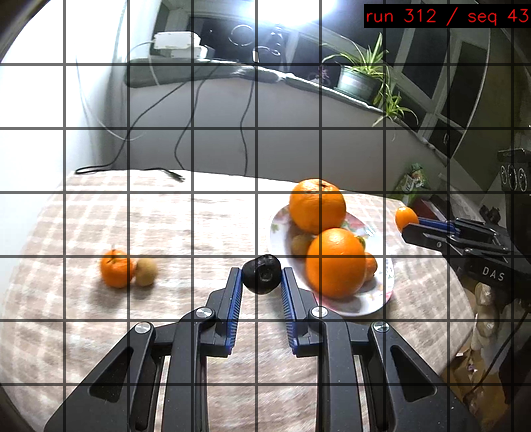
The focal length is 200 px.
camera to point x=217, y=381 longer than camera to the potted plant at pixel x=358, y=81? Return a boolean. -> False
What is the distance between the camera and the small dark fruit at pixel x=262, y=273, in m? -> 0.114 meters
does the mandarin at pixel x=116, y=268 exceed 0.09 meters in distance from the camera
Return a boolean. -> True
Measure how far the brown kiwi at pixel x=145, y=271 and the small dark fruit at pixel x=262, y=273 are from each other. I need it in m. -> 0.125 meters
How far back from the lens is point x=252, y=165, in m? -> 0.642 meters
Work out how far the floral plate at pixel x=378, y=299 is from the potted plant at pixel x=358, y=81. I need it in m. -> 0.693 meters
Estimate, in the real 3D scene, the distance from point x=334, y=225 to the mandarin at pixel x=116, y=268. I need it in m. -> 0.234 meters
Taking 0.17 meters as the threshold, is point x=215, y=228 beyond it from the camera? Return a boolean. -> True
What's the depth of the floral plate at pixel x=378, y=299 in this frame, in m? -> 0.193 meters
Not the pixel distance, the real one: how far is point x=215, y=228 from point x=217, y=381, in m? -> 0.180 meters
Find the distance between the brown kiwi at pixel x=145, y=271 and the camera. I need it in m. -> 0.169 meters
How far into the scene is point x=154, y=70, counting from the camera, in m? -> 0.363 meters
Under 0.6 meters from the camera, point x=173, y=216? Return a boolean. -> True
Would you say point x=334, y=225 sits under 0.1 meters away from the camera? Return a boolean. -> False
